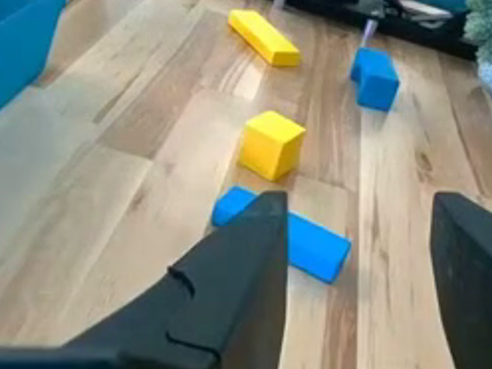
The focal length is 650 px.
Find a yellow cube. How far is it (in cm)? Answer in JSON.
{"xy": [274, 135], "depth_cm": 40.9}
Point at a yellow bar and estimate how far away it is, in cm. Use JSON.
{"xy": [252, 26], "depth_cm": 60.2}
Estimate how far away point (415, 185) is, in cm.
45.7
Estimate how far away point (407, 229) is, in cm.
40.7
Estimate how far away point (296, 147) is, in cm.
42.3
